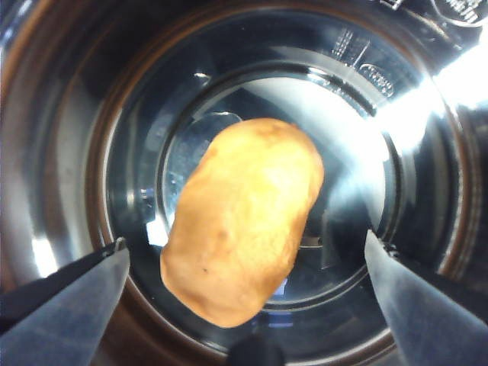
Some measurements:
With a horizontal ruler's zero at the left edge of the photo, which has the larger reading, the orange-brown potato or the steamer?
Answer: The orange-brown potato
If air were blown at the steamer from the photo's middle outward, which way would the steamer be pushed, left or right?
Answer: Left
